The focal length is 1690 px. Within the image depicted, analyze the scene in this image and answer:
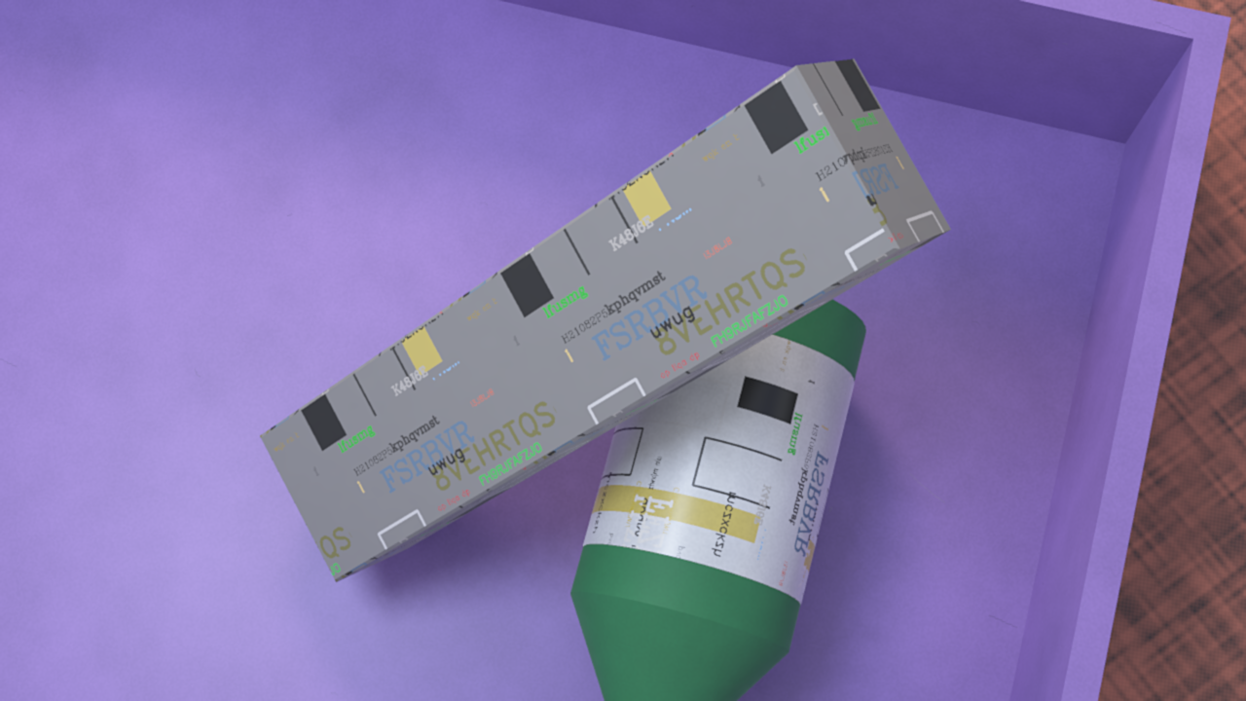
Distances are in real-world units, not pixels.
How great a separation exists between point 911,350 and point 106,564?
0.241 meters

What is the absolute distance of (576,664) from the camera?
1.555ft

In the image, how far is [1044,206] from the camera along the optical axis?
50.3 cm

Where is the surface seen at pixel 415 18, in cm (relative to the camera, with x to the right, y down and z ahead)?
(-6.5, -10.3, 52.8)

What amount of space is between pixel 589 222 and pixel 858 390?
0.130 meters

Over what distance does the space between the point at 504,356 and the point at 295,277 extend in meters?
0.118

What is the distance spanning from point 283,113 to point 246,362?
0.079m

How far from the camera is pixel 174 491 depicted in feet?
1.613

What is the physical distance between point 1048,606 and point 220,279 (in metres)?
0.256

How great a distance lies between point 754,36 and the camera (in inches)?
19.87

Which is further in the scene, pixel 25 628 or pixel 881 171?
pixel 25 628

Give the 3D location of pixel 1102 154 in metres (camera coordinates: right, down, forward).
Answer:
(0.143, -0.059, 0.507)

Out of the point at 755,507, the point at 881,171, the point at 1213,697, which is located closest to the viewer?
the point at 881,171

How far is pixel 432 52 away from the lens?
524 millimetres

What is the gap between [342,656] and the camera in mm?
477

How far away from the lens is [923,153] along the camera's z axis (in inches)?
20.05

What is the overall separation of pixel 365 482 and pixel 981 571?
17.4 cm

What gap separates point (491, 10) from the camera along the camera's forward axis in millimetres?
527

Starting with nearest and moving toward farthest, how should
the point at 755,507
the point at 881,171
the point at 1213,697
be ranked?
the point at 881,171, the point at 755,507, the point at 1213,697

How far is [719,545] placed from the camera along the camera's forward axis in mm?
422

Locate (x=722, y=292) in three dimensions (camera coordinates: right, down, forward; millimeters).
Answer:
(22, -13, 380)

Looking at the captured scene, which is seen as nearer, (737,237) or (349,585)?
(737,237)
